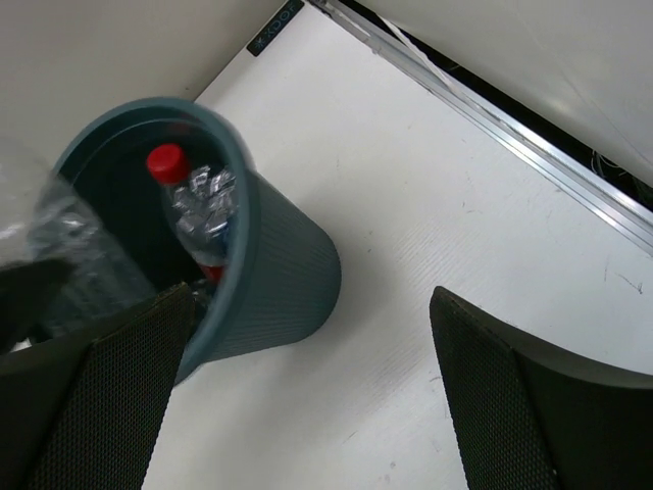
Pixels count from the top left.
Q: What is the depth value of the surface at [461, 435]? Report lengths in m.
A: The surface at [461, 435] sits about 0.115 m away.
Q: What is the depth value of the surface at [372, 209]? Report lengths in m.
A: The surface at [372, 209] sits about 0.488 m away.
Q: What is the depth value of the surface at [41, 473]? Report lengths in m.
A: The surface at [41, 473] sits about 0.075 m away.
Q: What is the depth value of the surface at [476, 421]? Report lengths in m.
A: The surface at [476, 421] sits about 0.103 m away.
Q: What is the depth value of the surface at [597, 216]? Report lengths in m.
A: The surface at [597, 216] sits about 0.395 m away.
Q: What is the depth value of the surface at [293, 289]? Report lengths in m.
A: The surface at [293, 289] sits about 0.352 m away.
